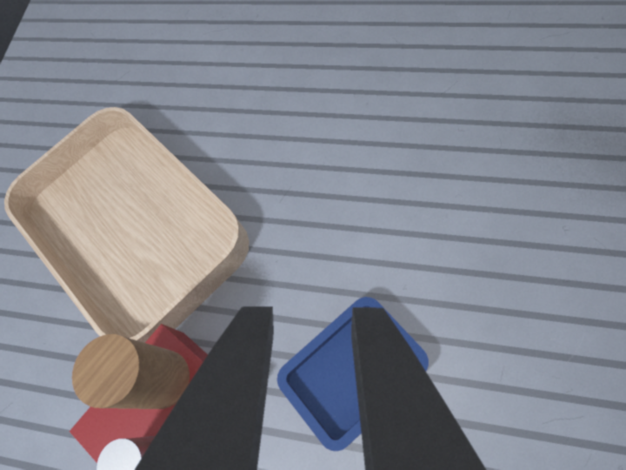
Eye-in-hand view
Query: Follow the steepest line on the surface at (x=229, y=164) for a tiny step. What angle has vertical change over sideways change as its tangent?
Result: 0°
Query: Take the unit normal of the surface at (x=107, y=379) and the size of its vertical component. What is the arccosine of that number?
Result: 0°
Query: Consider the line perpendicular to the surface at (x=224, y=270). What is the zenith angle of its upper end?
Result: 90°
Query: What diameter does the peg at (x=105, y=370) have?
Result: 0.037 meters
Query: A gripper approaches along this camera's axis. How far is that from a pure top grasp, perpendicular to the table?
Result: 23°
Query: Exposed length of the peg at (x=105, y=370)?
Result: 0.066 meters
